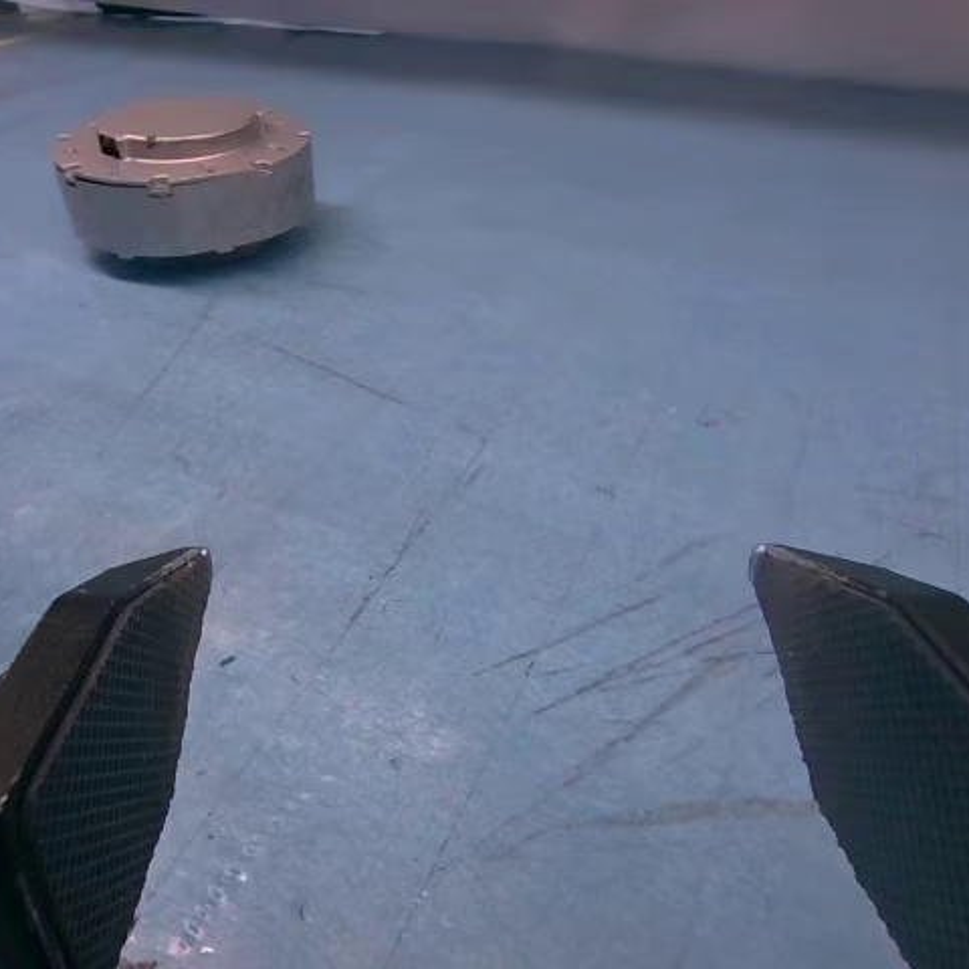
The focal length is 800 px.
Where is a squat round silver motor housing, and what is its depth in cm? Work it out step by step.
Pixel: (180, 176)
Edges: (59, 185), (311, 168)
Size in pixels = √((311 − 59)² + (185 − 168)²) = 253 px
Actual size ≈ 9.1 cm
Distance = focal length × actual size / size in pixels = 800 × 9.1 / 253 = 28.8 cm
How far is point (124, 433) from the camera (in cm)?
22.1
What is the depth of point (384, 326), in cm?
26.5
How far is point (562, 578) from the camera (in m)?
0.18
